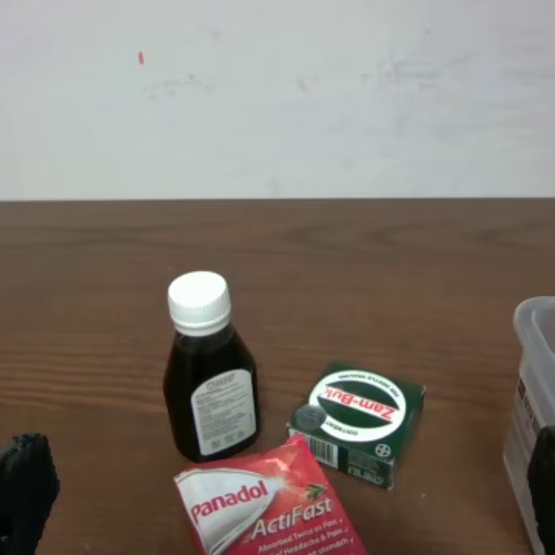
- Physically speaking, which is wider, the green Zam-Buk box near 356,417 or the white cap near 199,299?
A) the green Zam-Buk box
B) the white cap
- A
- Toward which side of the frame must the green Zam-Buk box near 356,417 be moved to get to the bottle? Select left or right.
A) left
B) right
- A
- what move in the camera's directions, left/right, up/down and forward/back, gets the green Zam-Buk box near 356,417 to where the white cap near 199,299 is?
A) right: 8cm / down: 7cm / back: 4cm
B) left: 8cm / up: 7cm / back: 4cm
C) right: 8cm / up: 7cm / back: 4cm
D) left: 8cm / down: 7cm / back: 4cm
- B
